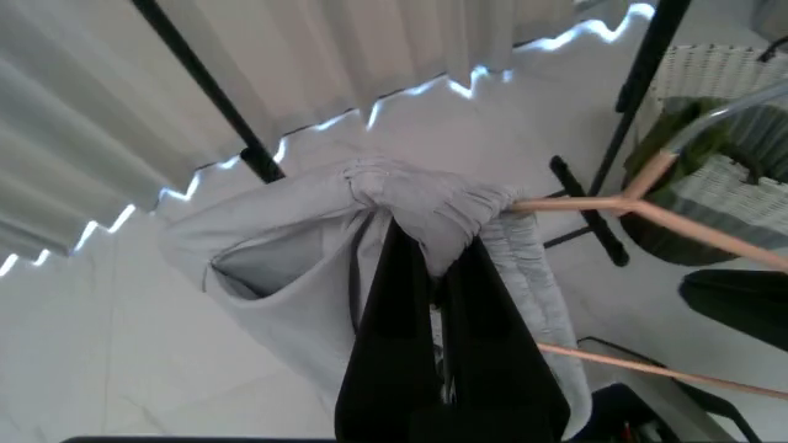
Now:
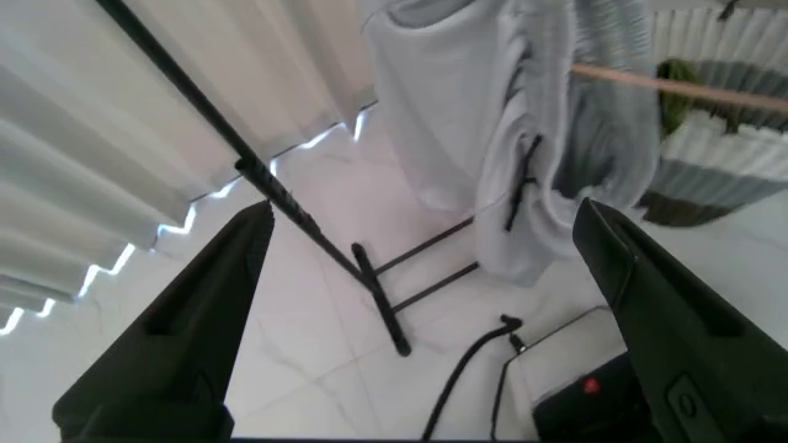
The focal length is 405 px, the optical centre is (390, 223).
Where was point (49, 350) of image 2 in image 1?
[41, 299]
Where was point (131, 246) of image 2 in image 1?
[131, 207]
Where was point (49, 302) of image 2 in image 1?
[45, 252]
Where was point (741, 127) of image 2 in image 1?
[762, 179]
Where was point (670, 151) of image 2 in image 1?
[685, 191]
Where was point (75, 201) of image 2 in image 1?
[80, 156]
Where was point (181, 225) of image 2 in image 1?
[184, 192]
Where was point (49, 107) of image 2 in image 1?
[63, 59]
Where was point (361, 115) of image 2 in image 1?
[377, 103]
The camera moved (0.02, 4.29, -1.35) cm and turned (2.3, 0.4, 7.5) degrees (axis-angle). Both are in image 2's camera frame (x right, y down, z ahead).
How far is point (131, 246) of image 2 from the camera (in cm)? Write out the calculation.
Match in image 1: (131, 207)
Lens distortion: small
With the camera's turn undone = (131, 207) rotated by (-2.3, -0.4, -7.5) degrees = (128, 257)
Parallax in y = 257 - 246 = 11 px
Pixels from centre = 257 - 223 = 34 px
Depth = (focal length * move down - pixels from centre * move ahead) / parallax = (405 * 4.29 - 34 * (-1.35)) / 11 = (1737.45 - (-45.9)) / 11 = 1783.35 / 11 = 162.1 cm
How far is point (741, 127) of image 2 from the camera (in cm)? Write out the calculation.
Match in image 1: (762, 179)
Lens distortion: small
With the camera's turn undone = (762, 179) rotated by (-2.3, -0.4, -7.5) degrees = (747, 148)
Parallax in y = 148 - 127 = 21 px
Pixels from centre = 148 - 223 = -75 px
Depth = (focal length * move down - pixels from centre * move ahead) / parallax = (405 * 4.29 - (-75) * (-1.35)) / 21 = (1737.45 - 101.25) / 21 = 1636.2 / 21 = 77.9 cm
